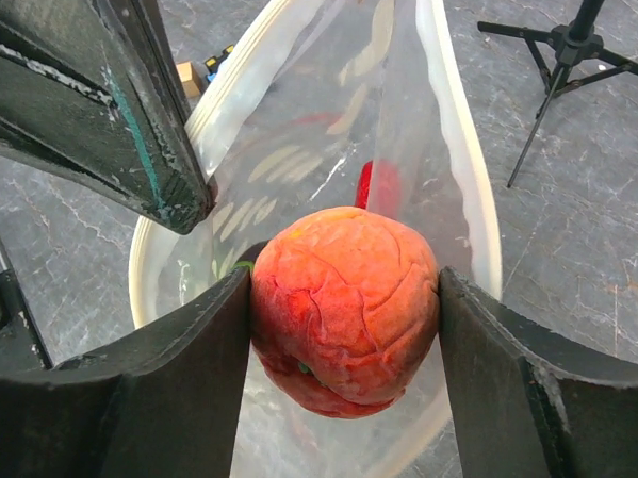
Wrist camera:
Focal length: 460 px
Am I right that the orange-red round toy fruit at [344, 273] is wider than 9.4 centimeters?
Nope.
